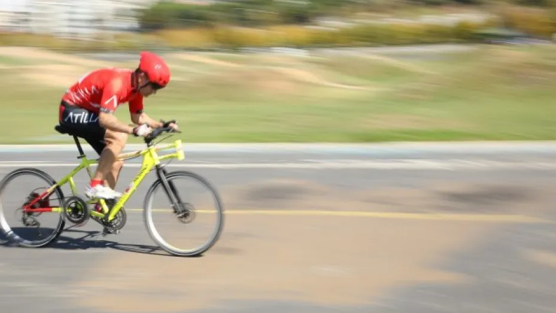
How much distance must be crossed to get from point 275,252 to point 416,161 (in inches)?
207

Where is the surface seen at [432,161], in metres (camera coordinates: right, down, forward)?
(2.17, 0.07, 11.58)

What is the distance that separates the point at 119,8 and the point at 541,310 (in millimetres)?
64576

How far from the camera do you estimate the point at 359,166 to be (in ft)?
36.7

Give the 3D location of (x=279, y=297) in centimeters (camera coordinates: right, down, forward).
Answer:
(1, 95, 554)

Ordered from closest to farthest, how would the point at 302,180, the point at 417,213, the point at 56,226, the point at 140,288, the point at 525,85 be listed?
the point at 140,288, the point at 56,226, the point at 417,213, the point at 302,180, the point at 525,85

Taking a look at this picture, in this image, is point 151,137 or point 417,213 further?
point 417,213

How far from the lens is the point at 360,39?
42647mm

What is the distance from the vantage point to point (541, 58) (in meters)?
25.5

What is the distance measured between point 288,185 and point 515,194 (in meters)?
2.59

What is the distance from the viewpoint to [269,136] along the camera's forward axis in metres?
14.6

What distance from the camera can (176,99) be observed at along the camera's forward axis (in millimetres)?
23500

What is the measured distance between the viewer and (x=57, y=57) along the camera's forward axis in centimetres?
3348

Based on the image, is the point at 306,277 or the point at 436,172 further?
the point at 436,172

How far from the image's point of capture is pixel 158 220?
6.73m

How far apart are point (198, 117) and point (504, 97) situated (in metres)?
8.35

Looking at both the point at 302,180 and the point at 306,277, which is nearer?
the point at 306,277

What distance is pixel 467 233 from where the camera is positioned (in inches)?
289

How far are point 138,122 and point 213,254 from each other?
4.25ft

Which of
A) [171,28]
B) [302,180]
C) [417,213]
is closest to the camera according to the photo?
[417,213]

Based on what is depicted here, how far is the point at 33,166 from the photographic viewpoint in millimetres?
11323

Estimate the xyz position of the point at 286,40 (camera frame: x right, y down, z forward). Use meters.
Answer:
(0.46, -6.31, 44.44)

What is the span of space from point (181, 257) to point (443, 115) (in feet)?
39.4
